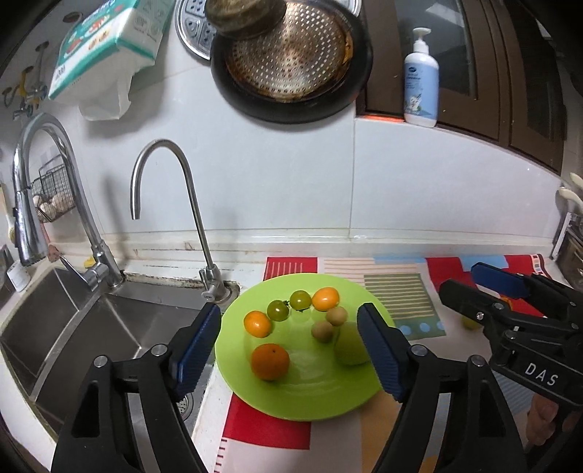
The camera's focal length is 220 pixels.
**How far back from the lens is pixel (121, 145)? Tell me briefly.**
It's roughly 318 mm from the lens.

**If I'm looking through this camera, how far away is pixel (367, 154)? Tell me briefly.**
I'd say 308 mm.

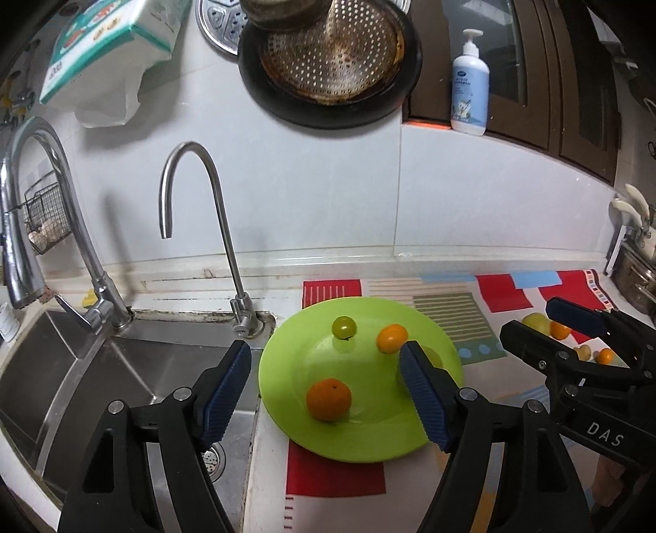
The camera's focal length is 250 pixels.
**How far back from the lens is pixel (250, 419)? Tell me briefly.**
It's roughly 228 mm from the lens.

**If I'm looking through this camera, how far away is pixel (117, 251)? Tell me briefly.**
I'd say 382 mm.

